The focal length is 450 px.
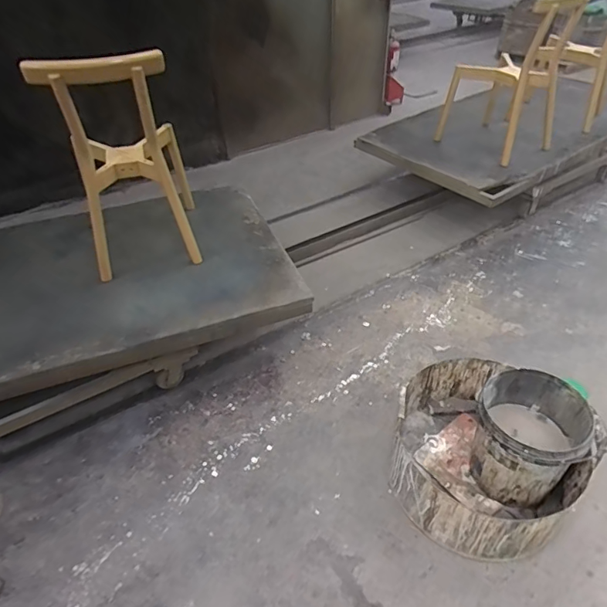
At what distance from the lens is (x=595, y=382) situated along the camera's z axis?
5.947 feet

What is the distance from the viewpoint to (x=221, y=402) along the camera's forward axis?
5.974ft

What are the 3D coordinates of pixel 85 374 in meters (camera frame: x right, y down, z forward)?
(-0.751, 0.243, 1.545)

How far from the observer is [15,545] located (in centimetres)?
142.8

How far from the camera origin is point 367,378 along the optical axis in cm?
187.9

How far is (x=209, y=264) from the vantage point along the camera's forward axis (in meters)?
1.828

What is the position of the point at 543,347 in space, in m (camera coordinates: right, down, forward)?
(1.057, 0.192, 1.980)

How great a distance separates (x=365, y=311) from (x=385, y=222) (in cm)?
77.2

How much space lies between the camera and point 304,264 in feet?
7.892

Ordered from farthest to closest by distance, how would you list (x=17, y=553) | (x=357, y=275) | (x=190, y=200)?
(x=357, y=275)
(x=190, y=200)
(x=17, y=553)

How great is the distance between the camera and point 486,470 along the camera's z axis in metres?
1.421

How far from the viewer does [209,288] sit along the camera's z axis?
1.802 metres

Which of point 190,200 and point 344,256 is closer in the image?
point 190,200

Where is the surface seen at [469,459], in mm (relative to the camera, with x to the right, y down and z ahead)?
(577, 539, 1556)

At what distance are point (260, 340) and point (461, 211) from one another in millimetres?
1520

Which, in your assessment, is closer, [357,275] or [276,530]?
[276,530]

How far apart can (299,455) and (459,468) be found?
0.561 metres

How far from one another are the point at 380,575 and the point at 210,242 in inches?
57.67

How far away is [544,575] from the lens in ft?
4.275

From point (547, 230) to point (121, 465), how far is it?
98.59 inches

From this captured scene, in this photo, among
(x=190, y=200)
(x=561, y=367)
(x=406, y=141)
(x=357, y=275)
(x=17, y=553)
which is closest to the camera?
(x=17, y=553)

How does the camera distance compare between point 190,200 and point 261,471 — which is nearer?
point 261,471

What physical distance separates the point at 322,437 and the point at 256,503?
1.115 ft
